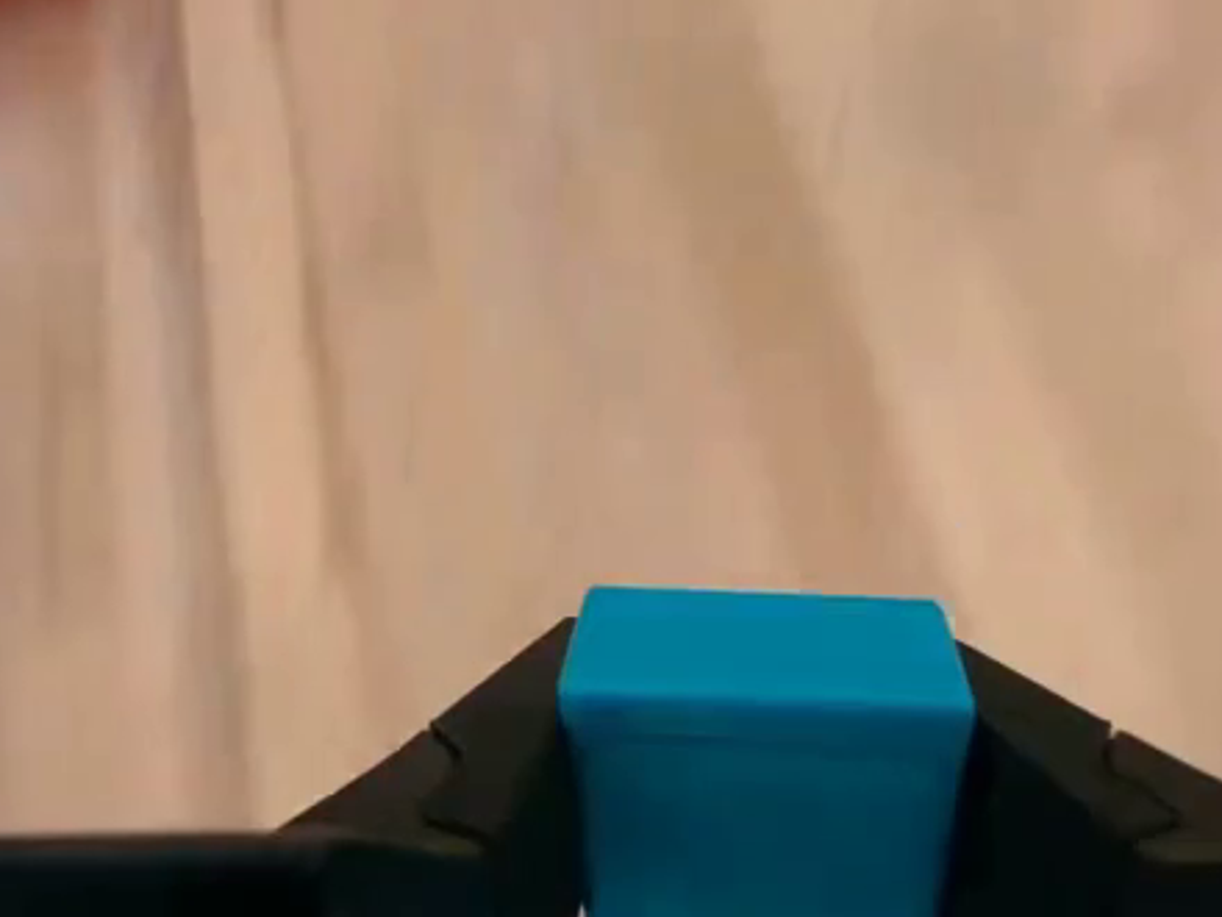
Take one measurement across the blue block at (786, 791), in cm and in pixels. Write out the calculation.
Real size: about 3.4 cm
Edges: (581, 791), (956, 791)
Apparent size = 956 - 581 = 375 px
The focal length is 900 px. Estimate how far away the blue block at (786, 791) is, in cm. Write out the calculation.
Distance = focal length * real size / apparent size = 900 * 3.4 / 375 = 8.2 cm
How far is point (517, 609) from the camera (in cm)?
30.3
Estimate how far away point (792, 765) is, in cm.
7.8
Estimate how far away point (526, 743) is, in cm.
7.2
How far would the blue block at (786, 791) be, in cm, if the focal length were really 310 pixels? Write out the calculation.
Distance = focal length * real size / apparent size = 310 * 3.4 / 375 = 2.8 cm
